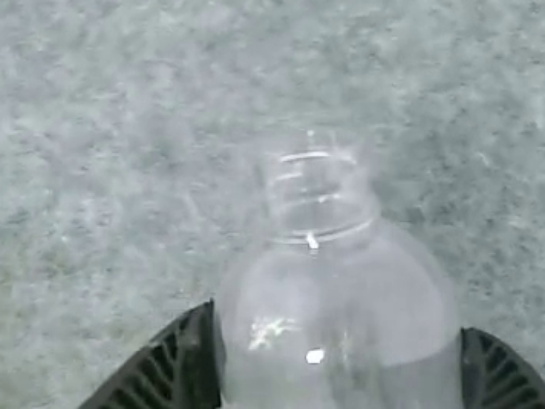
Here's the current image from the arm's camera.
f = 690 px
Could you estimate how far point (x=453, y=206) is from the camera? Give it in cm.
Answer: 21.8 centimetres.
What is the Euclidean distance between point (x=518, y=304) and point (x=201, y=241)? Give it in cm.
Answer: 10.0 centimetres.
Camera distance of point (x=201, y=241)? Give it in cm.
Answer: 21.6 centimetres.
